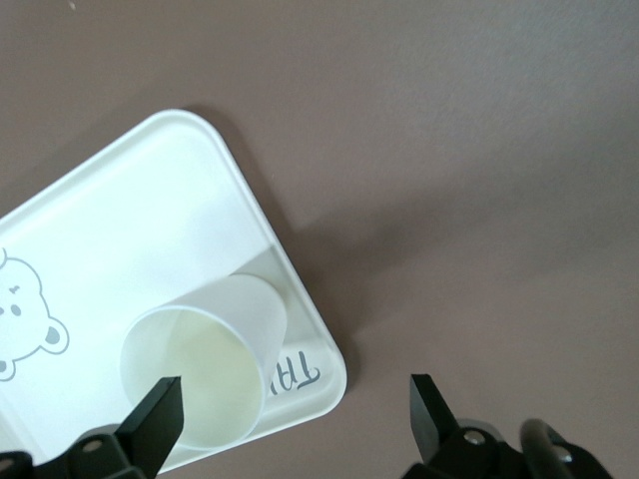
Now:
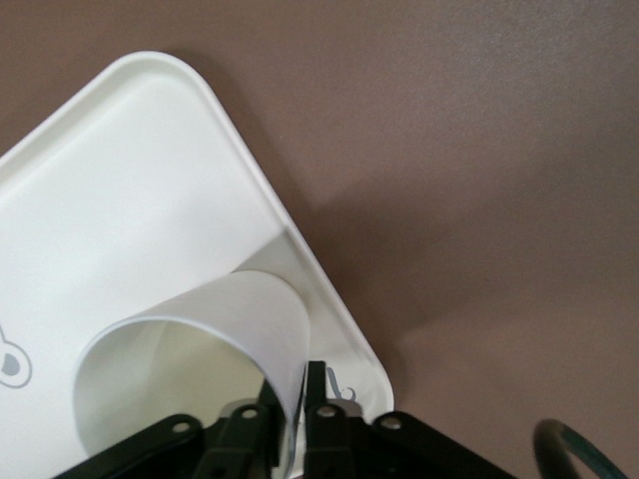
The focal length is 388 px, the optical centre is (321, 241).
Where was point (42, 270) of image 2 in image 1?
[84, 264]
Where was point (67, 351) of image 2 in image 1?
[99, 328]
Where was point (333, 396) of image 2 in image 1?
[303, 374]
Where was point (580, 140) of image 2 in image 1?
[489, 193]
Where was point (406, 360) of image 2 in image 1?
[359, 349]
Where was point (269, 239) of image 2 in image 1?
[259, 251]
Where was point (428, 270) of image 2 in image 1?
[377, 282]
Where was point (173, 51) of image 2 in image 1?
[194, 108]
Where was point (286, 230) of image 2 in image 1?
[272, 245]
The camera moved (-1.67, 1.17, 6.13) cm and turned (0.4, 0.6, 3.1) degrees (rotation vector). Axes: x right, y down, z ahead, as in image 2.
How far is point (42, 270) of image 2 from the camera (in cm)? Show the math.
In image 1: (84, 264)
Lens distortion: small
Without the rotation = (84, 264) rotated by (-0.4, -0.6, -3.1) degrees = (80, 280)
Disparity in x = 80 - 42 = 38 px
Pixels from centre = 80 - 321 = -241 px
Depth = (focal length * move right - pixels from centre * move ahead) / disparity = (388 * (-1.67) - (-241) * 6.13) / 38 = (-647.96 - (-1477.33)) / 38 = 829.37 / 38 = 21.8 cm
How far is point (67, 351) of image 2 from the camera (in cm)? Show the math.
In image 1: (99, 328)
Lens distortion: small
Without the rotation = (99, 328) rotated by (-0.4, -0.6, -3.1) degrees = (98, 343)
Disparity in x = 98 - 67 = 31 px
Pixels from centre = 98 - 321 = -223 px
Depth = (focal length * move right - pixels from centre * move ahead) / disparity = (388 * (-1.67) - (-223) * 6.13) / 31 = (-647.96 - (-1366.99)) / 31 = 719.03 / 31 = 23.2 cm
